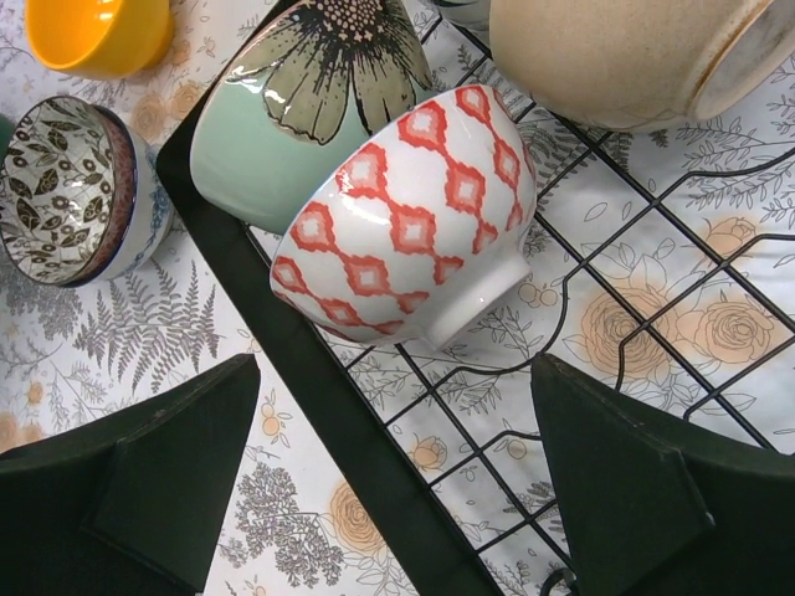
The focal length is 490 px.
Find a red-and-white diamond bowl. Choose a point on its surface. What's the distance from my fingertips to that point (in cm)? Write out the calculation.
Where the fingertips would meet: at (393, 366), depth ≈ 14.9 cm
Red-and-white diamond bowl: at (401, 248), depth ≈ 14.8 cm
Ahead = object depth - fingertip depth = 14.8 - 14.9 = -0.1 cm
Right of the fingertips ≈ 0.3 cm
Down from the fingertips ≈ -3.6 cm
Distance = √(ahead² + right² + down²) = √((-0.1)² + 0.3² + (-3.6)²) = 3.6 cm
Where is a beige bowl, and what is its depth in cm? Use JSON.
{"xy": [616, 65], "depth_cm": 14.4}
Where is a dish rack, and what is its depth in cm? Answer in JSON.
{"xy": [420, 533], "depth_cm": 20.8}
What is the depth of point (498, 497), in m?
0.241
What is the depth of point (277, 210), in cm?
19.3
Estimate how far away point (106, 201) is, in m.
0.345
